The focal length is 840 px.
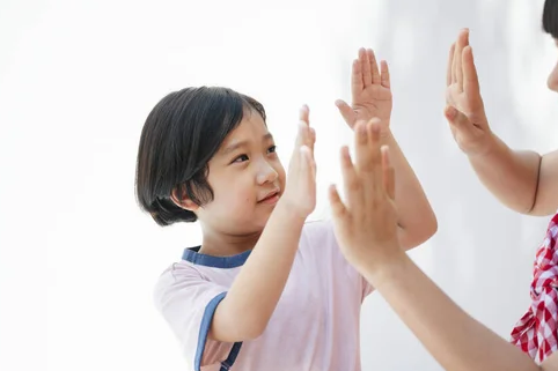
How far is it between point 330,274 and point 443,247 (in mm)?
1204

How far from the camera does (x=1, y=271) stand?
80.5 inches

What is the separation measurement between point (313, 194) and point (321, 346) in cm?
32

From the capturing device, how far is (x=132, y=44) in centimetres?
210

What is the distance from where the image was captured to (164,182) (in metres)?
1.30

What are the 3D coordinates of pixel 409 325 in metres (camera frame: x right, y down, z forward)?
(0.14, 0.15, 0.88)

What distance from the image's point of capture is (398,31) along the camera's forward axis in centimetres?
230

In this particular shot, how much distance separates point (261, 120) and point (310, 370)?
0.39 metres

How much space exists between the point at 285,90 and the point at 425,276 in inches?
53.2

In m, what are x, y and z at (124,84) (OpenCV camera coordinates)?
(-0.38, -0.25, 2.08)

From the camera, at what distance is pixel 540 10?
238cm

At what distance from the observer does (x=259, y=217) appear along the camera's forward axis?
1.26m

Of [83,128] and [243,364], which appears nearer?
[243,364]

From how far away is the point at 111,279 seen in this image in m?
2.11

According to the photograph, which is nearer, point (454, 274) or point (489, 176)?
point (489, 176)

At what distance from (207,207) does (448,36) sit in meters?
1.27

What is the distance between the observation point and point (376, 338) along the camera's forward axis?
93.2 inches

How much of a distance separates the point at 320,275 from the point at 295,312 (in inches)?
2.8

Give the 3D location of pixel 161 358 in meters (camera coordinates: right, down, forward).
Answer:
(-0.30, 0.44, 2.15)

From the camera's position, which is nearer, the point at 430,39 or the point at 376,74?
the point at 376,74

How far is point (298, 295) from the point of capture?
4.07ft
